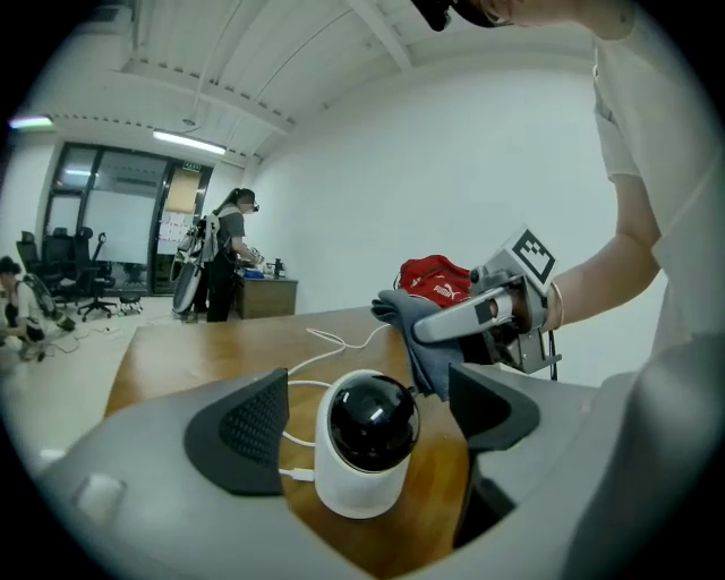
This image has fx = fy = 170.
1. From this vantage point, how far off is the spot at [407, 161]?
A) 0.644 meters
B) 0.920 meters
B
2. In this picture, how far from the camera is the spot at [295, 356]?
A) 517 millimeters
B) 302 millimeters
B
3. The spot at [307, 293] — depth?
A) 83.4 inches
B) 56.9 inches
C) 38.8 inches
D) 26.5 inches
B
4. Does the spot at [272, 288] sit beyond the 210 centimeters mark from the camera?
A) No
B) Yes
A
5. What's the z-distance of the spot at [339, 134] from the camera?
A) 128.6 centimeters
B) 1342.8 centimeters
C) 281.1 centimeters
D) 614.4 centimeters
A
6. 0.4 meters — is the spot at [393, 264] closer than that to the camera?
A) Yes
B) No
B
